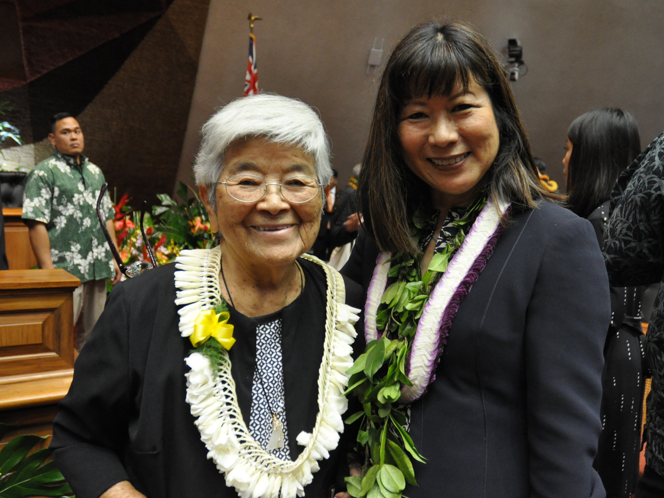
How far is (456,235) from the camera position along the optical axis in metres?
1.24

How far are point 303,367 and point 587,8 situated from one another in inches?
324

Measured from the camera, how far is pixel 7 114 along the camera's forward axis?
7.49 metres

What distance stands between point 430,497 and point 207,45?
25.2 feet

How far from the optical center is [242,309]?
131 cm

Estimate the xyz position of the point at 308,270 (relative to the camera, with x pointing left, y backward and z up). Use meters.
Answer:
(0.06, -1.47, -0.06)

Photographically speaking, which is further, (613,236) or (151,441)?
(613,236)

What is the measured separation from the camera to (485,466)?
41.7 inches

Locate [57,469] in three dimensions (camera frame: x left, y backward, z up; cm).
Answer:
(73, -148, -59)

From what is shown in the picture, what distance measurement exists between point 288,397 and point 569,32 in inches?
330

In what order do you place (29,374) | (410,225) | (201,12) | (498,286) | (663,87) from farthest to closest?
(663,87)
(201,12)
(29,374)
(410,225)
(498,286)

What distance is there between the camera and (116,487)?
3.70 ft

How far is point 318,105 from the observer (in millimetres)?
9103

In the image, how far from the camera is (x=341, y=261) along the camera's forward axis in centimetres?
601

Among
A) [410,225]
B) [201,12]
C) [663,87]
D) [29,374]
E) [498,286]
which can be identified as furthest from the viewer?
[663,87]

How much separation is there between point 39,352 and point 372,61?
722 cm

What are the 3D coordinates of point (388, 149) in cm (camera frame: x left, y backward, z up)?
(-13, -131, 24)

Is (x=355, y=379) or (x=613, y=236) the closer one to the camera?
(x=355, y=379)

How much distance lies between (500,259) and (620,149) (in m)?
1.52

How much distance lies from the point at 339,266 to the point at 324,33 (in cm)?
387

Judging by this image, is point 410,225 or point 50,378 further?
point 50,378

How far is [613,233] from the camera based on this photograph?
1499 mm

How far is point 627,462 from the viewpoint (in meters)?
2.16
